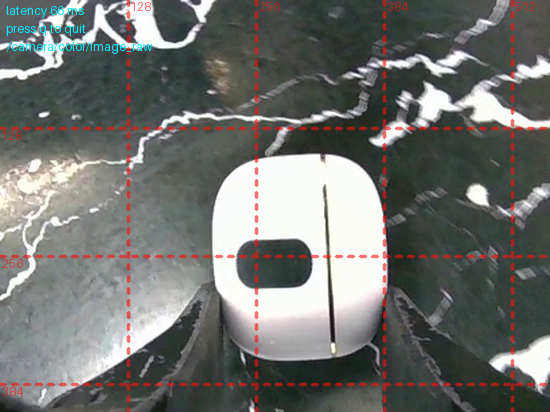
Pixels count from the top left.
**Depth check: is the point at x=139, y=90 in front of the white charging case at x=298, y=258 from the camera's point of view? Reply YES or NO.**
NO

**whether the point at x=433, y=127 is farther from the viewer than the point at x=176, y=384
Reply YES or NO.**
YES

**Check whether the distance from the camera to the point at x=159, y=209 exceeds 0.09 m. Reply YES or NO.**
YES

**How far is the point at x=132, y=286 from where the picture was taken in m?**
0.161 m

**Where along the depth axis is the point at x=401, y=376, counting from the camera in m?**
0.111 m

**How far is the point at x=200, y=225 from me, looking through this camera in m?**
0.160 m

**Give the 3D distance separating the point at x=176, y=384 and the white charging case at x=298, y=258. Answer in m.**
0.050 m

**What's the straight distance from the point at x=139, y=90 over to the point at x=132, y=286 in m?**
0.058 m

